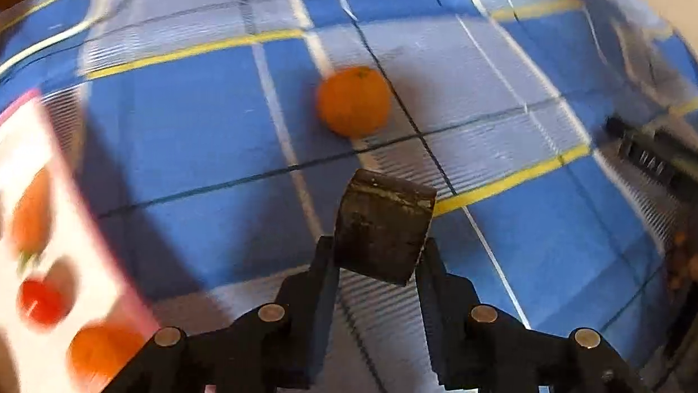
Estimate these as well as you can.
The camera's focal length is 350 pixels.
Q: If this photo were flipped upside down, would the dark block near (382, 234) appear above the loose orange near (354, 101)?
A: yes
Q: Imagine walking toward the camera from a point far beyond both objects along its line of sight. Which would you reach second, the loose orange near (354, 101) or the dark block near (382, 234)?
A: the dark block
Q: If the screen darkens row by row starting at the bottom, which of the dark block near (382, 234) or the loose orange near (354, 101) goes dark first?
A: the dark block
